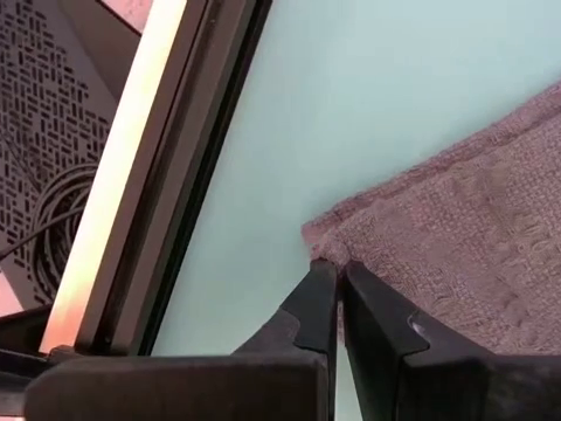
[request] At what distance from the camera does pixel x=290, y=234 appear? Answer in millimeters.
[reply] It's roughly 129 mm from the lens.
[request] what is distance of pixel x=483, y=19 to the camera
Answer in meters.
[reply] 0.117 m.
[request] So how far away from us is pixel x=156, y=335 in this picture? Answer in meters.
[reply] Around 0.134 m.
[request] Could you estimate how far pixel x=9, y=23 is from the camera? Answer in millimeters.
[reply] Roughly 403 mm from the viewpoint.
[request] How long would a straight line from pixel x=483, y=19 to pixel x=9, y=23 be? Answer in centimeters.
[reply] It's about 46.3 cm.
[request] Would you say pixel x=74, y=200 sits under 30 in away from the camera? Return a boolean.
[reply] true
